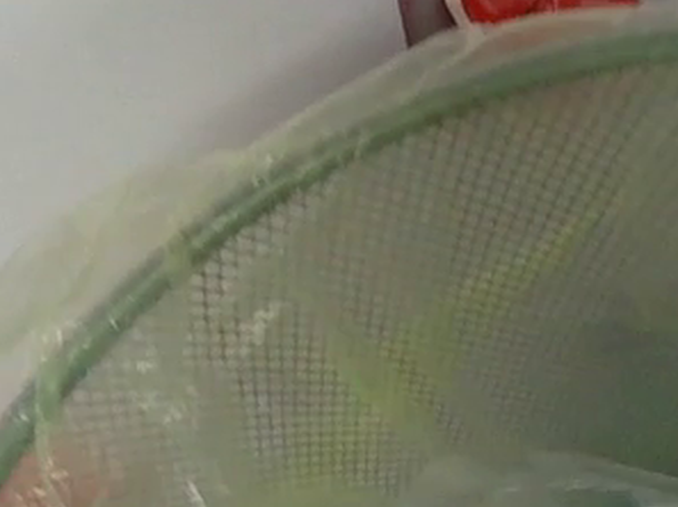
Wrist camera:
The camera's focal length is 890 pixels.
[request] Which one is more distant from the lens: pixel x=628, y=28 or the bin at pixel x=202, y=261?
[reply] The bin at pixel x=202, y=261.
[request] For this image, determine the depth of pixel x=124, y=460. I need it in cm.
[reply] 18.7 cm.
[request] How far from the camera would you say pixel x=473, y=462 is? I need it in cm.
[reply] 24.0 cm.
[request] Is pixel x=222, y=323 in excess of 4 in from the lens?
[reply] Yes.
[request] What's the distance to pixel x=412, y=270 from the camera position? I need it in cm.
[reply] 20.0 cm.
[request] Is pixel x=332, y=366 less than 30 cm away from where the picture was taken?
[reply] Yes.
